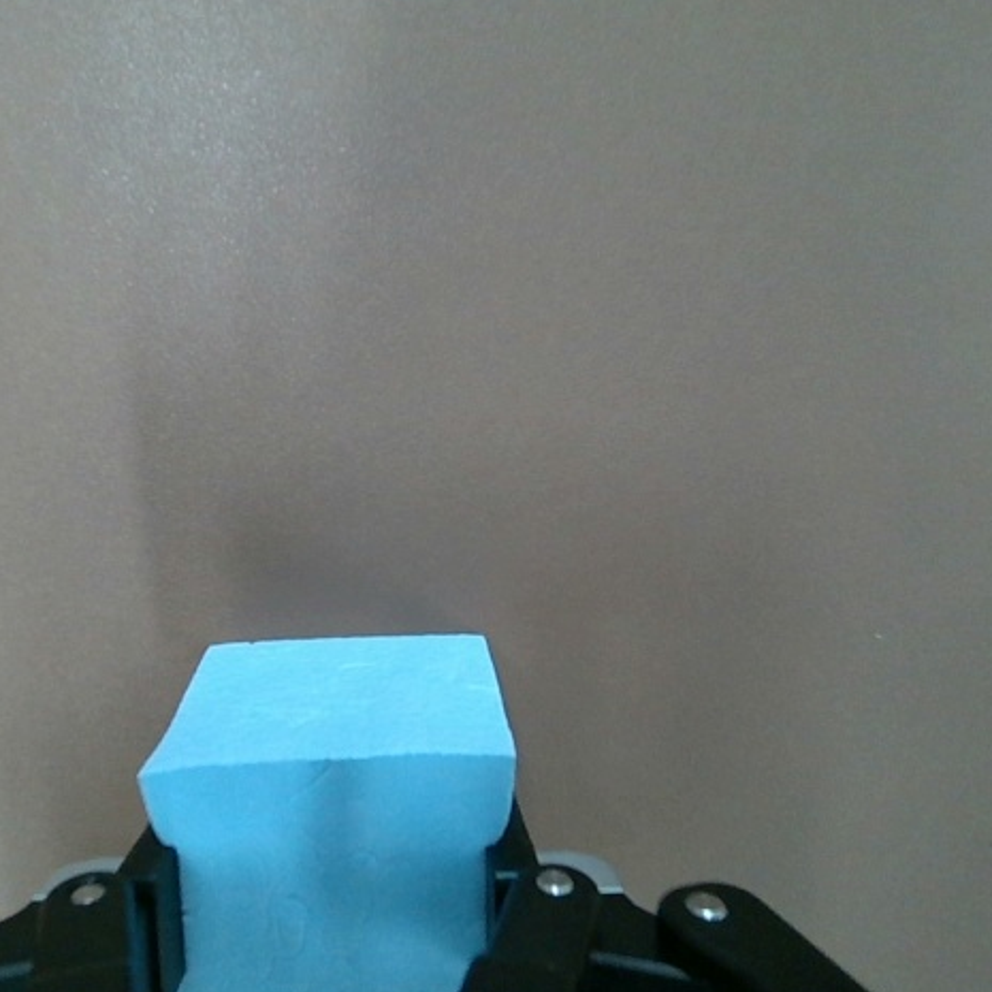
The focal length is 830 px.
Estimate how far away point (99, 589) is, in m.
0.179
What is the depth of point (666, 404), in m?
0.175
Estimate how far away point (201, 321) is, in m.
0.170
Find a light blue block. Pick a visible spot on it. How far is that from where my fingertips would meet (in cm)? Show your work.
Where the fingertips would meet: at (342, 809), depth ≈ 16.4 cm
Light blue block: at (329, 781), depth ≈ 12.2 cm
Ahead = object depth − fingertip depth = 12.2 − 16.4 = -4.2 cm
Right of the fingertips ≈ 0.1 cm
Down from the fingertips ≈ -1.9 cm
Straight-line distance = √(ahead² + right² + down²) = √((-4.2)² + 0.1² + (-1.9)²) = 4.6 cm
